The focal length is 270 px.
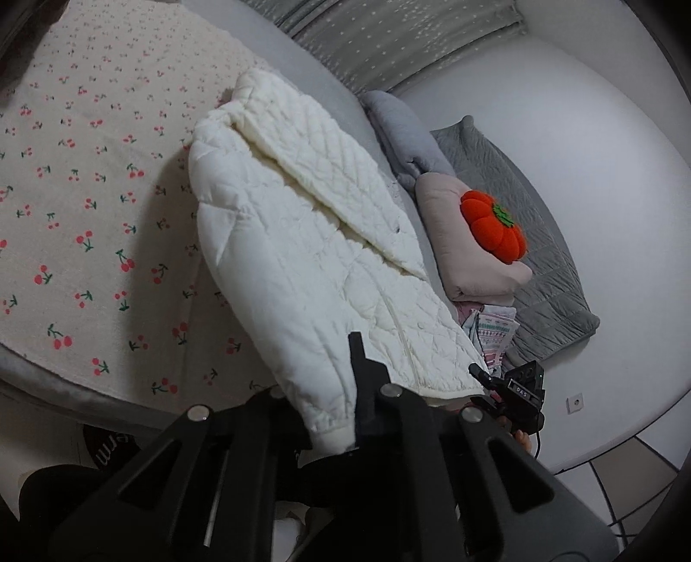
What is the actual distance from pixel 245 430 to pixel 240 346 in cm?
10.7

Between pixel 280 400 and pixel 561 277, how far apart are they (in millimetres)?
1313

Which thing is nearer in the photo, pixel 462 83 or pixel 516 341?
pixel 516 341

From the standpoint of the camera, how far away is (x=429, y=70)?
1.72 meters

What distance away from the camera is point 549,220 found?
97.7 centimetres

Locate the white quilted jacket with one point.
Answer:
[302,242]

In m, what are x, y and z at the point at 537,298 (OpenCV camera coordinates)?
(0.893, 0.104, 0.898)

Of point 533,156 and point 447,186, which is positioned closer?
point 447,186

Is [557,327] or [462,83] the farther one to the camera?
[462,83]

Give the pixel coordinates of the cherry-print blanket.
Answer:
(87, 195)

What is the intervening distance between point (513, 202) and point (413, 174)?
0.68 meters

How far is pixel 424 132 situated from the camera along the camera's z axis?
106.9 centimetres

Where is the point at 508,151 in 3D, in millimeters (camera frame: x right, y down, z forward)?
(1090, -764, 1255)

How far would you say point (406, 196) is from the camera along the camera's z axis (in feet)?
2.96

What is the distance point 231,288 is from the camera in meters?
0.09

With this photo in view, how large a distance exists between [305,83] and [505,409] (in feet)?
2.90

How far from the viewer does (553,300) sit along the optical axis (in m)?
0.86

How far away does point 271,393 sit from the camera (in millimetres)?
82

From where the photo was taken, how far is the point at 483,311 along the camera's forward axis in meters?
0.75
